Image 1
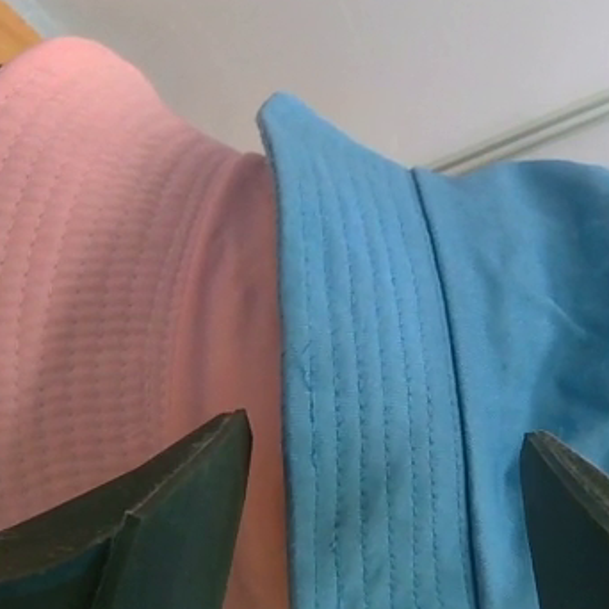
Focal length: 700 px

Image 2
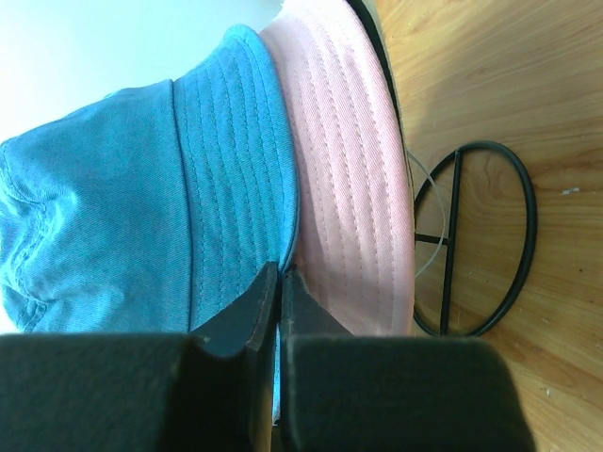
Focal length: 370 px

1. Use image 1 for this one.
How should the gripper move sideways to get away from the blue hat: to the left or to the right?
left
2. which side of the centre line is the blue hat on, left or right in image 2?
left
